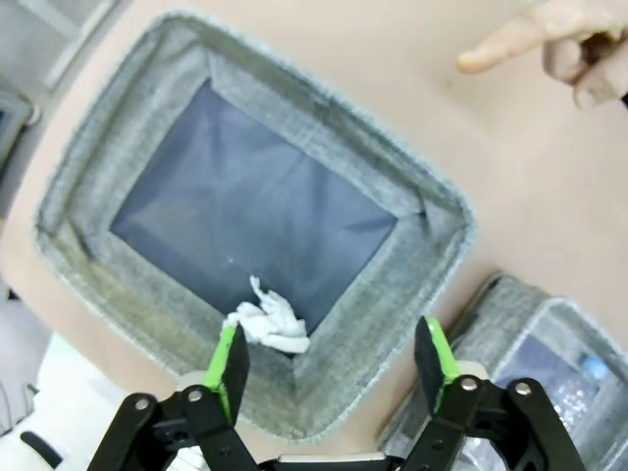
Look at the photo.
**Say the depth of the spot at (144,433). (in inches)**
About 3.3 inches.

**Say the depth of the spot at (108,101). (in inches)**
About 9.1 inches.

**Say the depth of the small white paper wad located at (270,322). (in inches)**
About 11.5 inches.

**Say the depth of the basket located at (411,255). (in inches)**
About 11.5 inches.

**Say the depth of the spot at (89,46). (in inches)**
About 43.1 inches.

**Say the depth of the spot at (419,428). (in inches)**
About 11.0 inches.

